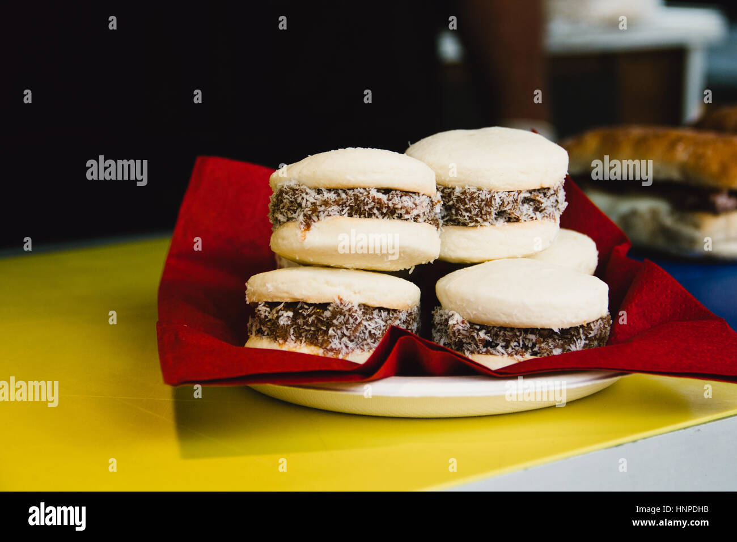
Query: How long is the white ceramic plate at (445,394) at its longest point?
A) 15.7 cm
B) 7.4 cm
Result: A) 15.7 cm
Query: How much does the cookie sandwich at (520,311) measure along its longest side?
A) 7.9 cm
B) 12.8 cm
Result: A) 7.9 cm
